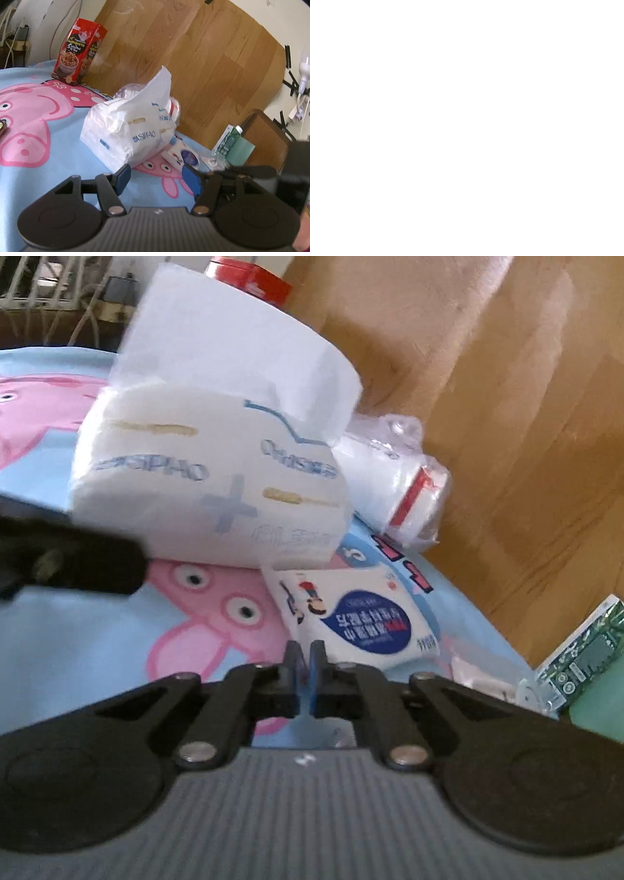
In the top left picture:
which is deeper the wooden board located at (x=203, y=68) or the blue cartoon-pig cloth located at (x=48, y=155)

The wooden board.

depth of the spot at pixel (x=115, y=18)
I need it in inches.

15.5 inches.

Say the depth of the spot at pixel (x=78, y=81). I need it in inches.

14.2 inches.

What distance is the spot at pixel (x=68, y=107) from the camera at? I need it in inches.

9.2 inches.

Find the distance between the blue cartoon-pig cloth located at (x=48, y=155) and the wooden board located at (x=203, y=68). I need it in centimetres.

47.9 centimetres.

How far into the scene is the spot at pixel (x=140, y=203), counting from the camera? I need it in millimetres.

148 millimetres.

